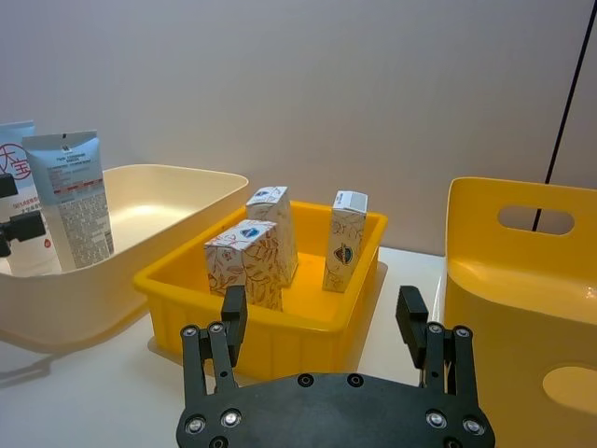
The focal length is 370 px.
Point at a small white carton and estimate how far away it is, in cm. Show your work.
Location: (349, 210)
Edges: (339, 291), (351, 191)
Size in the image = √((351 - 339)² + (291 - 191)²) = 101 px
Physical size ≈ 11.1 cm
Depth = focal length · physical size / size in the image = 370 · 11.1 / 101 = 40.7 cm
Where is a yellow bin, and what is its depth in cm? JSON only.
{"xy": [520, 287], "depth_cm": 43.6}
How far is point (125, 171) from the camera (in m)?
0.614
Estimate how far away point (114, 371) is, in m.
0.301
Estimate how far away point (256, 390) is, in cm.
11.7
